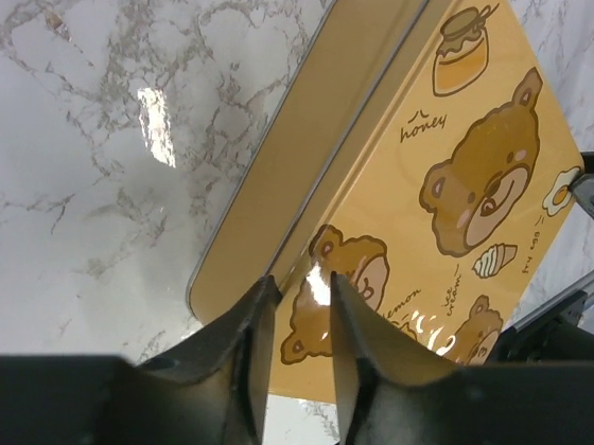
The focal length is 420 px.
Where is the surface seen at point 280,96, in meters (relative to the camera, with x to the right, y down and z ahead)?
(-0.008, -0.058, 0.193)

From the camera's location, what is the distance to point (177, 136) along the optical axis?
0.171 metres

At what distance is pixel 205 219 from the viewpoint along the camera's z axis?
0.624 ft

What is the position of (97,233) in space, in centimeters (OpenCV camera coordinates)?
(-7.9, 0.4, 16.5)

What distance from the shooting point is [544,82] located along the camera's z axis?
0.191 meters

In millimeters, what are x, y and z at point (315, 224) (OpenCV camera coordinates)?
(7, 1, 150)

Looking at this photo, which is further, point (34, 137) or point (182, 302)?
point (182, 302)

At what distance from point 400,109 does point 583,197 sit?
6.45 inches

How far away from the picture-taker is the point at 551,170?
224 mm

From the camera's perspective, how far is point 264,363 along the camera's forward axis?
0.384 ft

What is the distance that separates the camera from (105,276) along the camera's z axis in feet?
0.565

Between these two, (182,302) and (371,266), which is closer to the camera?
(371,266)

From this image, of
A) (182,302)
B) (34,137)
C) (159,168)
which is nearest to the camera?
(34,137)

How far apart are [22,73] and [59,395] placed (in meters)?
0.139

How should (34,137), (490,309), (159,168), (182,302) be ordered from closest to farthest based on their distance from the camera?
(34,137) < (159,168) < (182,302) < (490,309)

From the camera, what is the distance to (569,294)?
53.2 cm

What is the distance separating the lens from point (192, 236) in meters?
0.190

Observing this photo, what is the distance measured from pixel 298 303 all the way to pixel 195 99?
92 mm

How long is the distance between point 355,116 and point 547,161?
12.8 cm

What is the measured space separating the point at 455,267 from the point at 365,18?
12.3 centimetres

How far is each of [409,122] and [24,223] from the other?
0.144m

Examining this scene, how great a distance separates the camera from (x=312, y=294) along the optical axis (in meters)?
0.158
